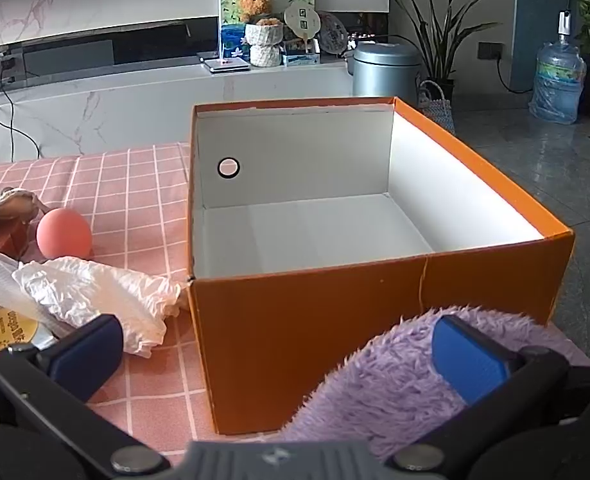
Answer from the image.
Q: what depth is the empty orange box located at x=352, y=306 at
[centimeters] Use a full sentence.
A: The distance between the lens and the empty orange box located at x=352, y=306 is 20.4 centimeters.
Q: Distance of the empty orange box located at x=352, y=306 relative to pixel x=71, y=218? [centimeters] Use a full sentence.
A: The Euclidean distance from pixel x=71, y=218 to the empty orange box located at x=352, y=306 measures 29.4 centimeters.
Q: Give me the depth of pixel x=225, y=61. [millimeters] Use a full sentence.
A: Relative to the camera, pixel x=225, y=61 sits at a depth of 1672 millimeters.
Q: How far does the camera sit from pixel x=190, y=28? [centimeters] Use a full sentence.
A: Pixel x=190, y=28 appears at a camera distance of 166.6 centimeters.
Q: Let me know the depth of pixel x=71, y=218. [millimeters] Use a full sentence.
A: Looking through the camera, pixel x=71, y=218 is about 393 millimeters away.
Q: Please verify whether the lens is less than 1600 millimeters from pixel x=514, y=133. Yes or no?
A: no
